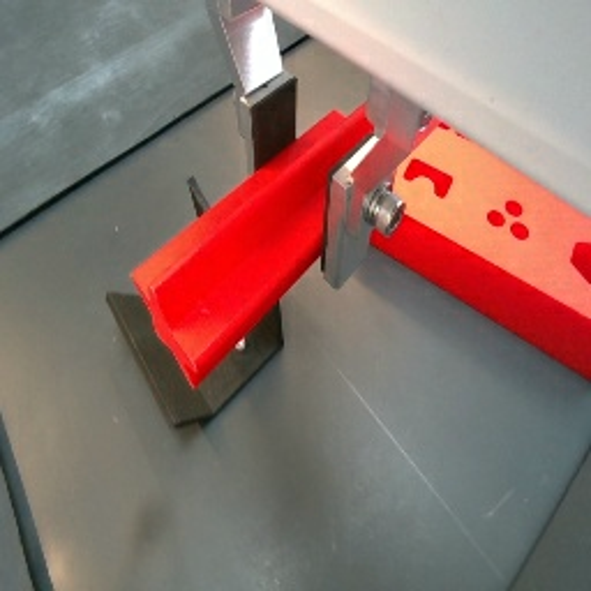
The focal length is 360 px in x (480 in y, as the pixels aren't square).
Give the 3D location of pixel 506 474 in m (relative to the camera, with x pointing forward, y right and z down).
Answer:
(0.270, 0.165, 0.102)

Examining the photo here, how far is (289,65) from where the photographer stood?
20.35 inches

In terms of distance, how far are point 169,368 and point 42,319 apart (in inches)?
6.13

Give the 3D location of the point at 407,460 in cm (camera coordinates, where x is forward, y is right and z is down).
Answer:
(27.9, 9.2, 9.7)

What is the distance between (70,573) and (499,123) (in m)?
0.327

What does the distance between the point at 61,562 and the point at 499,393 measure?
13.98 inches

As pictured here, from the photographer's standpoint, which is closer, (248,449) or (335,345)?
(248,449)

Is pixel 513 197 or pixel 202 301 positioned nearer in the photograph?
pixel 202 301

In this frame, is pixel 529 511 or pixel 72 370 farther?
pixel 72 370

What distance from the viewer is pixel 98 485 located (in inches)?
11.15

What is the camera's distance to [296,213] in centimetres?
14.6

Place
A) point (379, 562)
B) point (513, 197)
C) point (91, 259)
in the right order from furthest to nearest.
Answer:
1. point (91, 259)
2. point (513, 197)
3. point (379, 562)

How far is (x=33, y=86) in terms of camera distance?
1.332 ft

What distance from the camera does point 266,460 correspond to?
285 millimetres

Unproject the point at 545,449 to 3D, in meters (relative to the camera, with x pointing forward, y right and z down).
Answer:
(0.277, 0.200, 0.090)

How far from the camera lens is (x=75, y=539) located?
26.8cm

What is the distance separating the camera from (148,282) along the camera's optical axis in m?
0.111

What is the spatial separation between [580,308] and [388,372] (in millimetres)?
147

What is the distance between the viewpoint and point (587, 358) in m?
0.288

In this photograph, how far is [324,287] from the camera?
352 millimetres

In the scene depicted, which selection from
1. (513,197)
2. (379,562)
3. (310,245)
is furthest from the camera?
(513,197)

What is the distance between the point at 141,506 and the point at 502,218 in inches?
13.74
